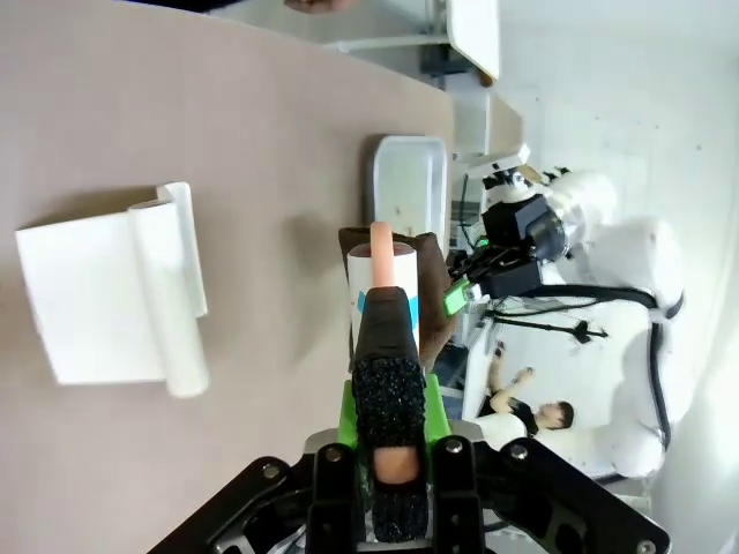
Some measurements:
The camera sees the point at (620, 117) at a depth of 259.7 cm.
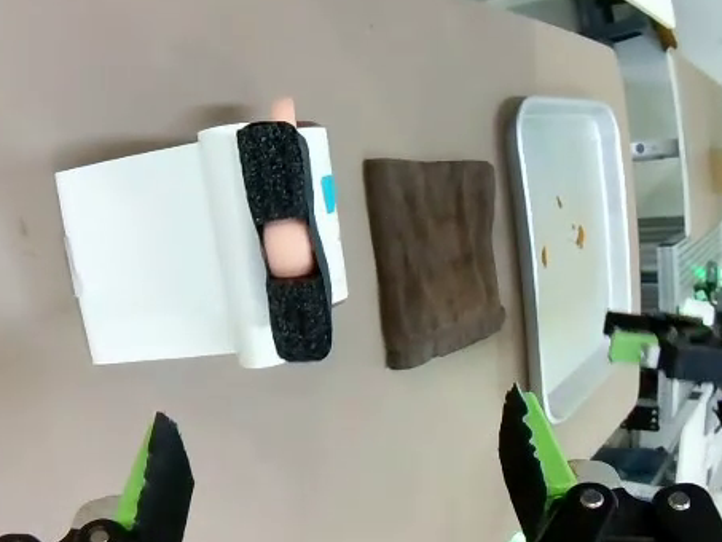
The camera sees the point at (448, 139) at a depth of 50.9 cm.
